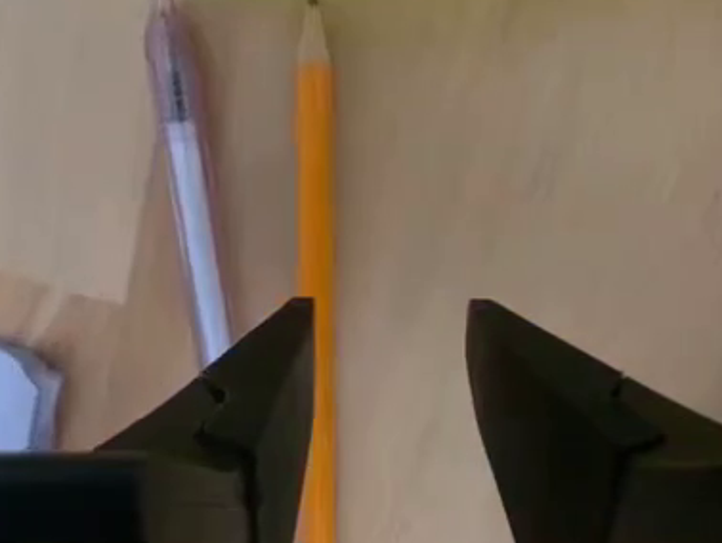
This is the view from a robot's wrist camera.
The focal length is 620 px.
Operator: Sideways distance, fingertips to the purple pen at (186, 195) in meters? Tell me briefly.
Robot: 0.043 m to the left, more or less.
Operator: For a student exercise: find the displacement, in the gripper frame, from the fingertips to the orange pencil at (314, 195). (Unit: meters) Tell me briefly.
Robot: 0.016 m to the left, 0.015 m up and 0.024 m forward in the hand's frame.
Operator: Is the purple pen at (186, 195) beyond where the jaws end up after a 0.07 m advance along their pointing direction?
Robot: No
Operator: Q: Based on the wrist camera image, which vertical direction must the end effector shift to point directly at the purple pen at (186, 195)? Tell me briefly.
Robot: Up in the wrist-cam view.
